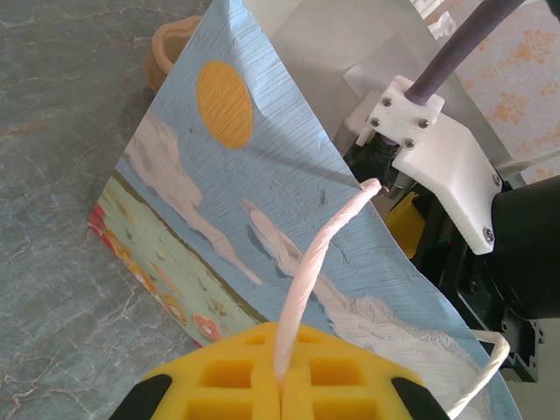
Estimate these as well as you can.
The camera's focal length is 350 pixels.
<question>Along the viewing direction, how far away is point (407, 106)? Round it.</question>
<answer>I'd estimate 12 centimeters.</answer>
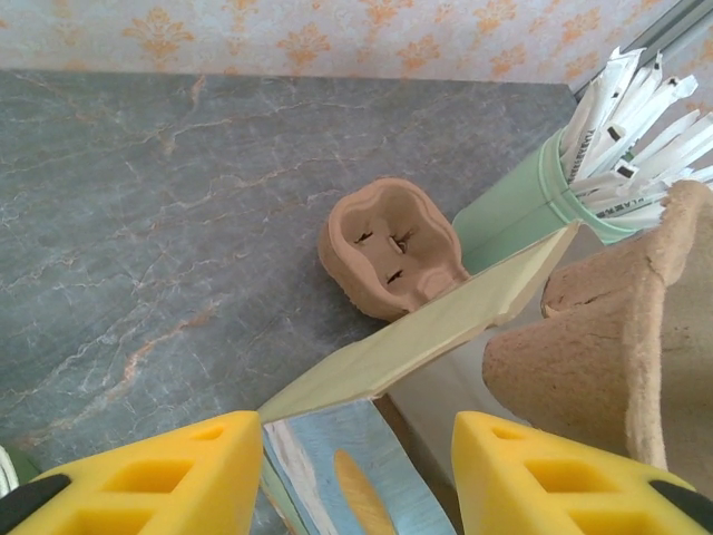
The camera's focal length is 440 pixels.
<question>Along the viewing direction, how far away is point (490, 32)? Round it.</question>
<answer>I'd estimate 52 centimeters.</answer>
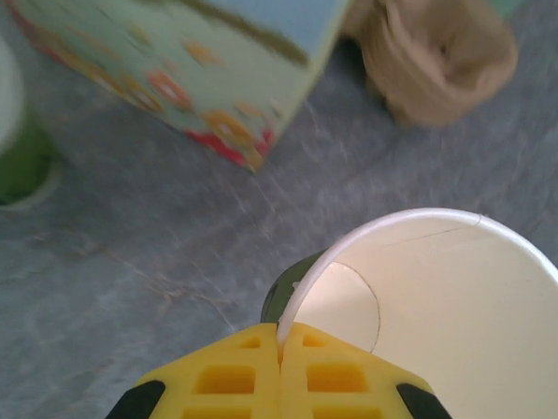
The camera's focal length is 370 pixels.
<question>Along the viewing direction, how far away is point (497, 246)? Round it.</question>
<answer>I'd estimate 10 centimeters.</answer>
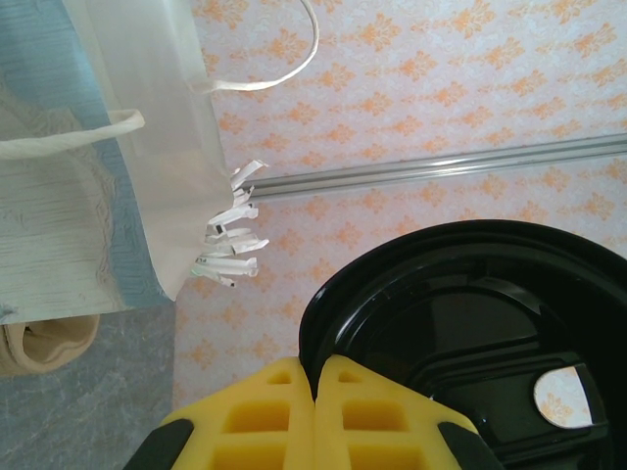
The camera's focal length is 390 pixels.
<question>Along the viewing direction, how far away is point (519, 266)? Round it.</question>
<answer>I'd estimate 9 centimeters.</answer>
